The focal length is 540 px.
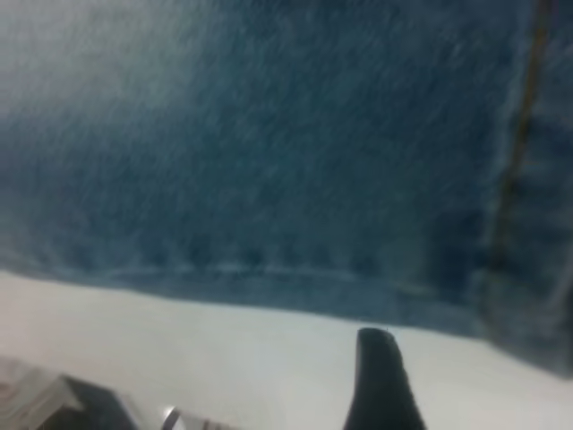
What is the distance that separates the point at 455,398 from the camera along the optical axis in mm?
163
